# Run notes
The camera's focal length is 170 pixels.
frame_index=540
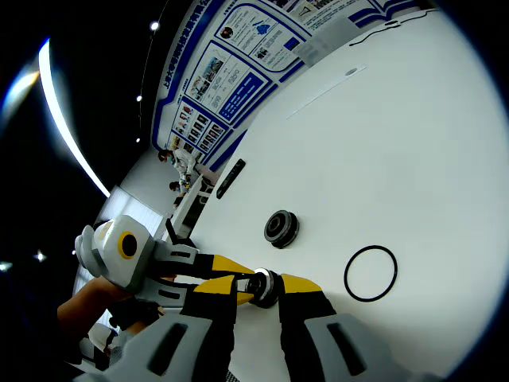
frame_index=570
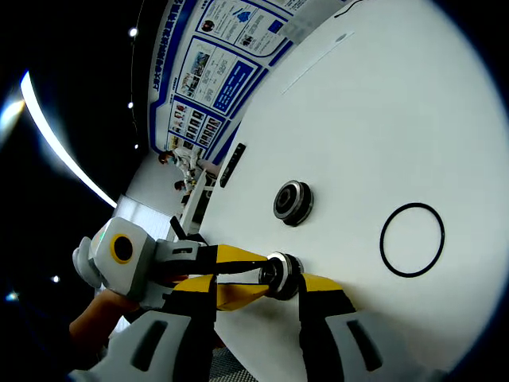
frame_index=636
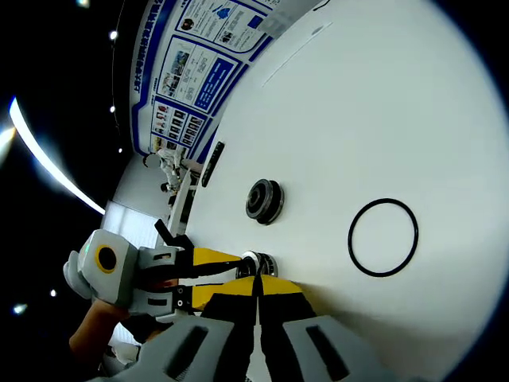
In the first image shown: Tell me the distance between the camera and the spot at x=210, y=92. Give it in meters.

2.25

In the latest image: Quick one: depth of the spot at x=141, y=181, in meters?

3.72

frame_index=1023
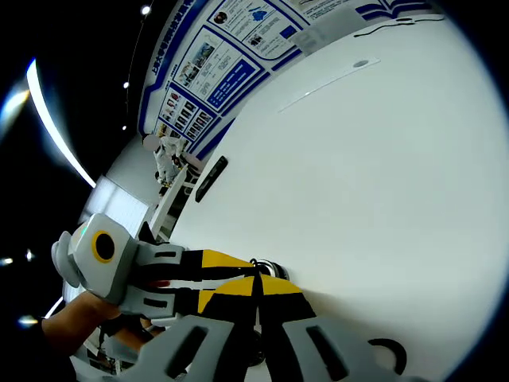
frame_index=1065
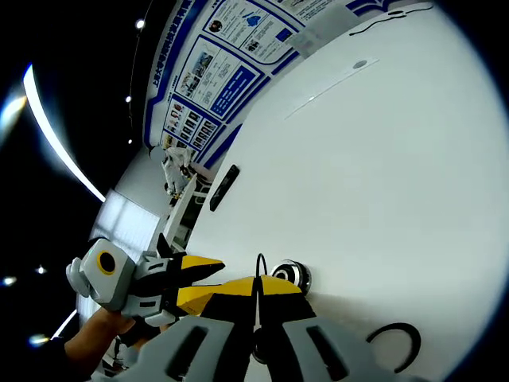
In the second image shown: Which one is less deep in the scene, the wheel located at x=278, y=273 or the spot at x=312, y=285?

spot at x=312, y=285

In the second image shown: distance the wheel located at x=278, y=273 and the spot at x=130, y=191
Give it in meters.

4.86

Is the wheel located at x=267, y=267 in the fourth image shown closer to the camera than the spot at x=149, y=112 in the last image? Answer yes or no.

yes

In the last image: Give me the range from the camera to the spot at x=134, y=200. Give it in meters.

3.46

